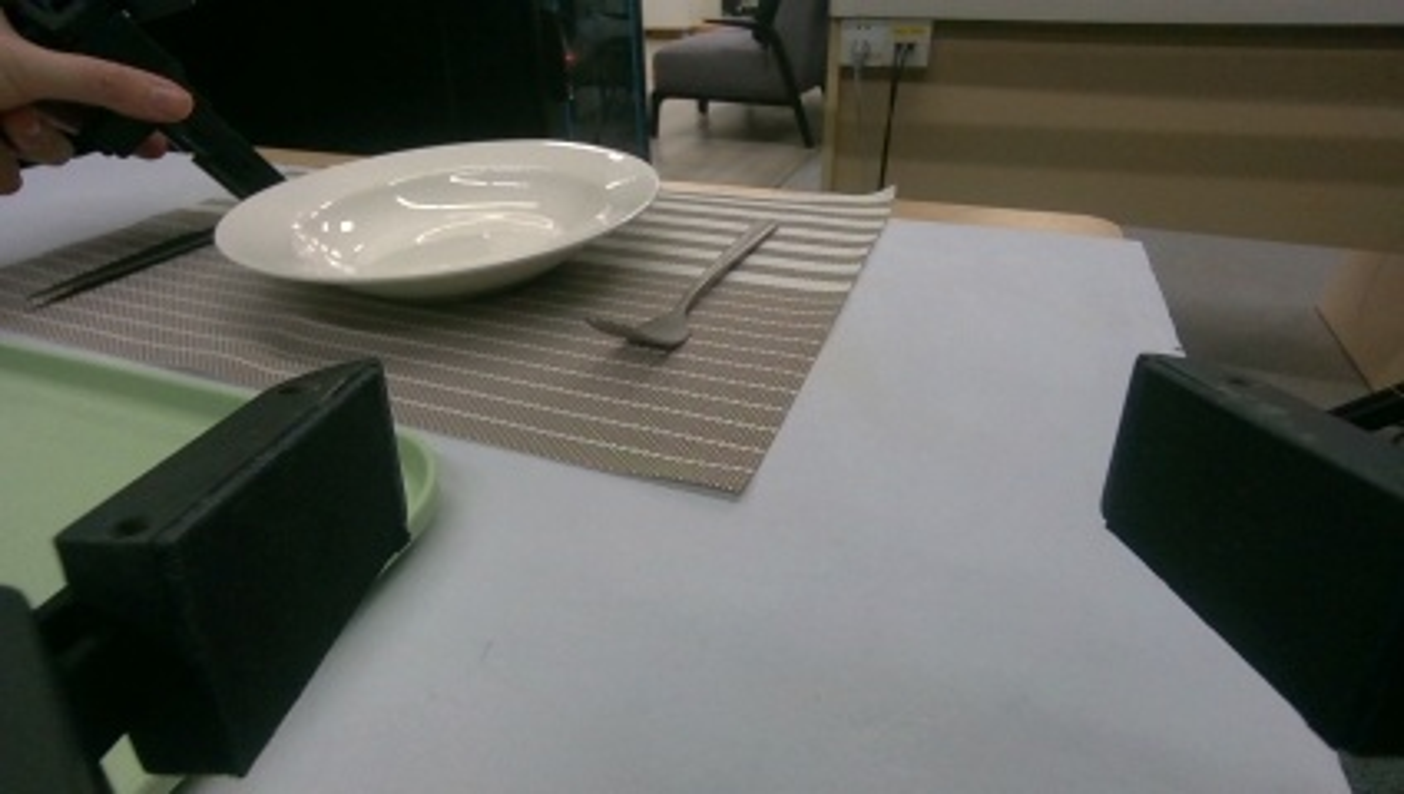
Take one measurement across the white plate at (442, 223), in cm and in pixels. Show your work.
Real size ≈ 19.2 cm
Edges: (220, 246), (651, 199)
Size in pixels = √((651 − 220)² + (246 − 199)²) = 434 px
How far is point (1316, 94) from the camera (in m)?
1.207
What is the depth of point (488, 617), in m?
0.183
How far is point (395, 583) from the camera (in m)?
0.194
